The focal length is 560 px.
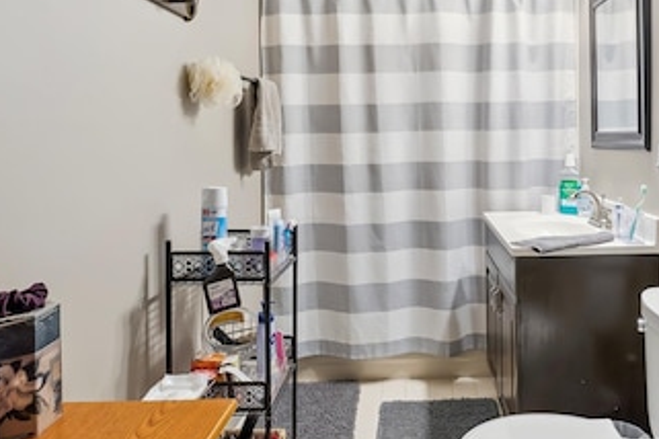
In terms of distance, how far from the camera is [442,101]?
253 centimetres

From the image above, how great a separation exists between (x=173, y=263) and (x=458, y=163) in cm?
143

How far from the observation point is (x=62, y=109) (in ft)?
3.95

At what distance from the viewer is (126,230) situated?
147 cm

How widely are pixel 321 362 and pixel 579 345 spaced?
1.43 m

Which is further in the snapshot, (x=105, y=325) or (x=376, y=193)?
(x=376, y=193)

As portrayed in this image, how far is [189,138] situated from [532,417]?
1.28m

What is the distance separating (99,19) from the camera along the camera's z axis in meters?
1.29

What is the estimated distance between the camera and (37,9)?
43.7 inches

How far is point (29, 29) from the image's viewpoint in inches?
43.1

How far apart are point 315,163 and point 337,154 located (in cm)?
11

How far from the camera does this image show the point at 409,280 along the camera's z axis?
2.69 metres

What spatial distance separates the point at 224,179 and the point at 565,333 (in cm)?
131

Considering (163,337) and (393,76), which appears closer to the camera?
(163,337)

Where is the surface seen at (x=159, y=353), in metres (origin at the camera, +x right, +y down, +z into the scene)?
(-0.43, 0.35, 1.68)

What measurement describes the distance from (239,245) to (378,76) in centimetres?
124

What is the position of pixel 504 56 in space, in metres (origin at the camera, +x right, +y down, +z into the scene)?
(0.84, -0.78, 2.47)

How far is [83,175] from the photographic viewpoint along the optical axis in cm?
128

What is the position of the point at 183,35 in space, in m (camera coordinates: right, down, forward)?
(-0.43, -0.57, 1.73)

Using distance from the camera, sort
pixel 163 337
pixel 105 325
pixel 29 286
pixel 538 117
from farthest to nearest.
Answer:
1. pixel 538 117
2. pixel 163 337
3. pixel 105 325
4. pixel 29 286

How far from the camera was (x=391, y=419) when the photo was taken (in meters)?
2.49

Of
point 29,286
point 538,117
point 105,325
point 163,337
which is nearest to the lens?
point 29,286

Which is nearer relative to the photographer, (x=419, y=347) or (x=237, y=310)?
(x=237, y=310)
